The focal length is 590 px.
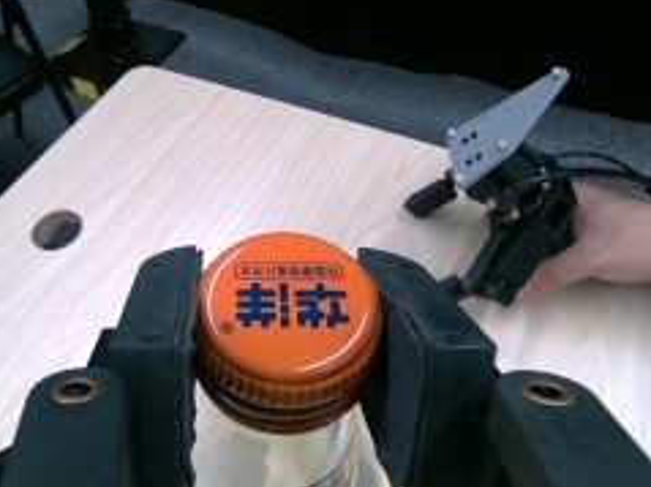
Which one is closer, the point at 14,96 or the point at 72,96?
the point at 14,96

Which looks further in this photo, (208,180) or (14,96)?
(14,96)

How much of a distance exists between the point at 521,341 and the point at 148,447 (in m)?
0.43

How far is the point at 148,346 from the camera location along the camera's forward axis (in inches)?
2.84

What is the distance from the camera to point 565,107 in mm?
1504

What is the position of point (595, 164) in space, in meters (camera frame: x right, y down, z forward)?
(0.572, -0.169, 1.396)

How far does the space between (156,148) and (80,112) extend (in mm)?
1171

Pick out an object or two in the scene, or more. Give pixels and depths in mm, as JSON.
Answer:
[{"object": "orange cap", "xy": [287, 303], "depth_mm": 90}]

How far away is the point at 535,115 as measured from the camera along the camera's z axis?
0.40m

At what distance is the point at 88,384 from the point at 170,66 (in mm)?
1645

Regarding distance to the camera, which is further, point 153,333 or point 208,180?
point 208,180

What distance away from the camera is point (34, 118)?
5.069 ft

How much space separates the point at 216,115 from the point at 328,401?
576mm

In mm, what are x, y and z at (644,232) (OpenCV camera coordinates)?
(209, -6, 433)

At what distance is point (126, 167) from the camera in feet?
1.90

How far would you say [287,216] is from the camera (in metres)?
0.54

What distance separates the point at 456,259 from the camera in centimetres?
51.4

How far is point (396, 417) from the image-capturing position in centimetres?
8.7
